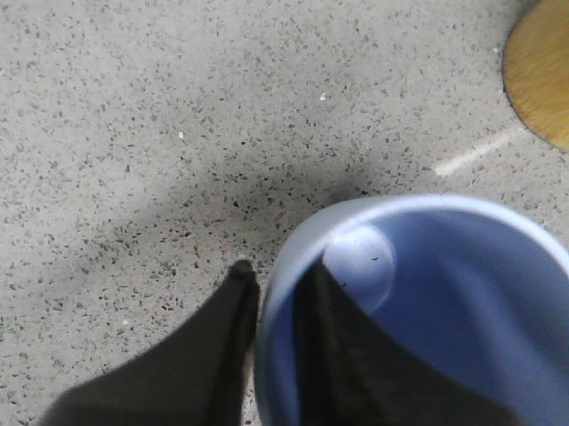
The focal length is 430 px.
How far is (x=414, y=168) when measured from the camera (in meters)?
0.21

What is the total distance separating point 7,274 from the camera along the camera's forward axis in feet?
0.65

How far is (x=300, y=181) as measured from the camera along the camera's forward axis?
0.680 feet

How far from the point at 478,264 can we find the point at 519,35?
0.13m

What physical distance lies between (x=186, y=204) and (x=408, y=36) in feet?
0.45

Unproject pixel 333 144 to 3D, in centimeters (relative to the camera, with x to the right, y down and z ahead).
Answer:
(2.3, -2.4, 21.0)

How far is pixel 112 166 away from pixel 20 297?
7.1 cm

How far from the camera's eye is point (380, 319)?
18.1cm

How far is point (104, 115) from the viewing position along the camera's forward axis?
0.21 metres

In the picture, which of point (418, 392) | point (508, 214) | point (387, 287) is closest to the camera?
point (418, 392)

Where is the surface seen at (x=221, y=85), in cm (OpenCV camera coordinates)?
(-3.1, -5.2, 21.2)

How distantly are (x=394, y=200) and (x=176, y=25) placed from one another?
0.15 m

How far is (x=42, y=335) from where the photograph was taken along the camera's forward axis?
0.20 metres

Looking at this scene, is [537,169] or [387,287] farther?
[537,169]

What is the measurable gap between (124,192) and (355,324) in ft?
0.49

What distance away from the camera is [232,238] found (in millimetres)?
203

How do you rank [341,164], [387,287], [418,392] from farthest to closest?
[341,164]
[387,287]
[418,392]

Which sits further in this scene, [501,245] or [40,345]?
[40,345]

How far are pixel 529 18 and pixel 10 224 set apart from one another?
0.26 meters

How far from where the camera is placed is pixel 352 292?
0.612 feet

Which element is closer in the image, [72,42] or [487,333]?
[487,333]

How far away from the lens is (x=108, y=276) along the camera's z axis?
199 mm

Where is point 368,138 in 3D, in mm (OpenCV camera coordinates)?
(40, -26, 211)
